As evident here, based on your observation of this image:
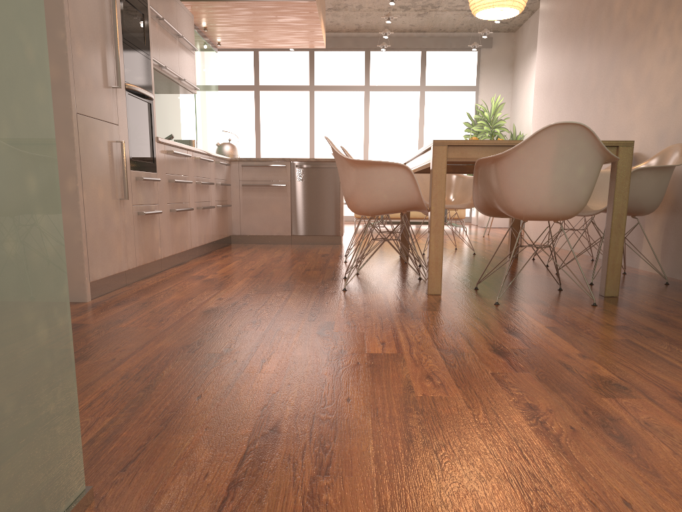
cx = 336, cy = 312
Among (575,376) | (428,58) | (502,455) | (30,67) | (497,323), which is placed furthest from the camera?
(428,58)

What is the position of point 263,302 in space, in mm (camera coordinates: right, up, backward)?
(-368, 54, -2948)

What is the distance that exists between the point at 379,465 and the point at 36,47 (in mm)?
928

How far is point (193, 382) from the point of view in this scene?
5.56 ft

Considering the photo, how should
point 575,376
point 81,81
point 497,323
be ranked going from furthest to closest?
1. point 81,81
2. point 497,323
3. point 575,376

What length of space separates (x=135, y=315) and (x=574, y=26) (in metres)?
5.30

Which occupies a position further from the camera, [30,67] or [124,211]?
[124,211]

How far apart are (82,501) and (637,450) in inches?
43.6

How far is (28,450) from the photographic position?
85 centimetres

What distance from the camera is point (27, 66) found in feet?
2.73

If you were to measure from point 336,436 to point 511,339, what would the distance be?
3.69ft

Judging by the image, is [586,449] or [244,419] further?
[244,419]

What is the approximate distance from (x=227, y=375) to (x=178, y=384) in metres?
0.15

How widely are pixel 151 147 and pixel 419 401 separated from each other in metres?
2.97

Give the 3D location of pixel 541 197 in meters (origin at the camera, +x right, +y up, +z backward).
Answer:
(0.98, 0.55, -2.82)

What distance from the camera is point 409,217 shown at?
508 cm

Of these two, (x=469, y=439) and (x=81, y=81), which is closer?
(x=469, y=439)

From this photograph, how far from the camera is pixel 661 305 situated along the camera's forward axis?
294 centimetres

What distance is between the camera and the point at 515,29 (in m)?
10.3

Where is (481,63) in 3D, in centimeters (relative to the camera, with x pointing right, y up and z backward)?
(264, 453, -1069)

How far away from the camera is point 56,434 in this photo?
3.04ft

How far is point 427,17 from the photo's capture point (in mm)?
9685

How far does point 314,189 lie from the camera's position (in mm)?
6193
